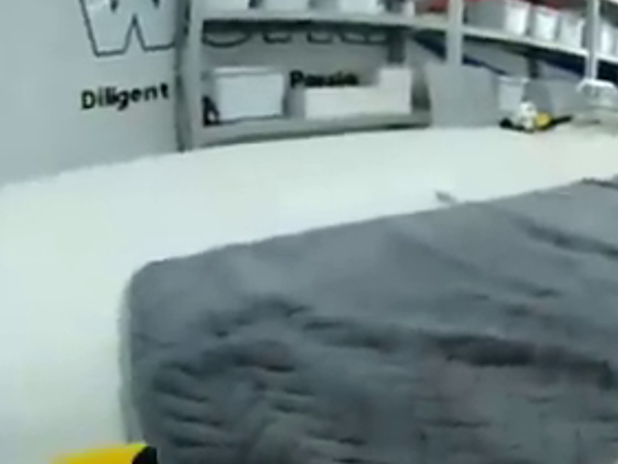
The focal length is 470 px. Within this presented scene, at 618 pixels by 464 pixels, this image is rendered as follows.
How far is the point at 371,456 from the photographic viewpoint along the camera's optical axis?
0.533 ft

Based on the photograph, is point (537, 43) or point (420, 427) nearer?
point (420, 427)

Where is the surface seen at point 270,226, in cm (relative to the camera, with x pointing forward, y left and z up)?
(46.0, 3.8, 0.6)

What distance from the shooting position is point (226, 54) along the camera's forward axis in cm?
265.8

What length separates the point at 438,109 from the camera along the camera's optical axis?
226.9 centimetres

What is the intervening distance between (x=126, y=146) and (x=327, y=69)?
4.467 ft

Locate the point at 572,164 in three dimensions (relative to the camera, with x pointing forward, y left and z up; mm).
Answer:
(761, -480, 130)

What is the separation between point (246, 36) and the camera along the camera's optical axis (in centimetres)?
267.6

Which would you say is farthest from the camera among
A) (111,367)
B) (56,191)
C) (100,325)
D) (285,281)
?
(56,191)

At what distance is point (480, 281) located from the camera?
30.3cm

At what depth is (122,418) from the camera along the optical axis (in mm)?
196

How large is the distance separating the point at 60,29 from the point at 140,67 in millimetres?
555

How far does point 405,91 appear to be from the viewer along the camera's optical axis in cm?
274.4

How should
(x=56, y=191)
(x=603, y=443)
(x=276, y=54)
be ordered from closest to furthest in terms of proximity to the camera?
(x=603, y=443)
(x=56, y=191)
(x=276, y=54)

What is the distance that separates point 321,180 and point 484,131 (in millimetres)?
817

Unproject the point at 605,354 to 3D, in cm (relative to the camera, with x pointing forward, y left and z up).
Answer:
(20.3, -15.2, -6.5)

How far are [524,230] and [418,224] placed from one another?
0.332 feet

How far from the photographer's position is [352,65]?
118.85 inches

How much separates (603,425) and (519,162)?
70.2 centimetres

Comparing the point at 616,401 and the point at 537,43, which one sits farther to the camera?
the point at 537,43

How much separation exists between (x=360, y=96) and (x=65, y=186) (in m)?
2.099

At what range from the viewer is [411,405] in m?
0.189

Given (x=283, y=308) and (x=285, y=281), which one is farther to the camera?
(x=285, y=281)
